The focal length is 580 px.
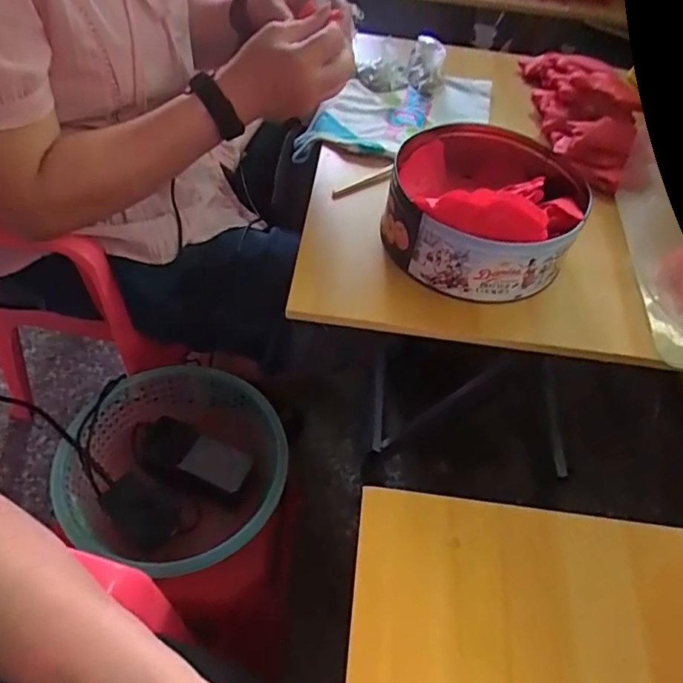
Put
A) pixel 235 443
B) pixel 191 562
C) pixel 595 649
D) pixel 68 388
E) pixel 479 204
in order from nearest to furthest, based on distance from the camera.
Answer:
1. pixel 595 649
2. pixel 479 204
3. pixel 191 562
4. pixel 235 443
5. pixel 68 388

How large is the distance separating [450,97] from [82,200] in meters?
0.499

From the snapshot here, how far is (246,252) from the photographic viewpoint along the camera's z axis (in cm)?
70.5

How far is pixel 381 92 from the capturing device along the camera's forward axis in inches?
30.79

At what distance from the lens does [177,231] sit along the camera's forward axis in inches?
26.09

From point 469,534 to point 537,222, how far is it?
10.34 inches

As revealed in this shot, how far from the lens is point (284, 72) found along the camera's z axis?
563 mm

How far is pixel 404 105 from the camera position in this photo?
776mm

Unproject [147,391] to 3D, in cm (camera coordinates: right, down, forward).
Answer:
(-23.1, 6.0, 68.7)

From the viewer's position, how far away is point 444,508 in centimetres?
45.8

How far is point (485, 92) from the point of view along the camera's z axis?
2.650 feet

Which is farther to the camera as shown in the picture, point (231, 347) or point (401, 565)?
point (231, 347)

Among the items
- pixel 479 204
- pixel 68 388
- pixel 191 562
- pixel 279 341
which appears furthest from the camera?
pixel 68 388

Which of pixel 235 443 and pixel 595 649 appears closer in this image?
pixel 595 649

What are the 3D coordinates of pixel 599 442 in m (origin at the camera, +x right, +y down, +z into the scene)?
(0.497, 0.195, 1.110)

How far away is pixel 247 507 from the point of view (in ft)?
2.085

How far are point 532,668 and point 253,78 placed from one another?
561 millimetres

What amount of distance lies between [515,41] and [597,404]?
93.2 cm

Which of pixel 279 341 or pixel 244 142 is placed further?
pixel 244 142

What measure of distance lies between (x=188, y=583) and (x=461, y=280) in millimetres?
430

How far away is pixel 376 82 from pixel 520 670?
70.7cm

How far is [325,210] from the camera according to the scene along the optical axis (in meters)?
0.643

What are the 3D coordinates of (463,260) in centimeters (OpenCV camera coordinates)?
(10.9, -7.2, 51.7)
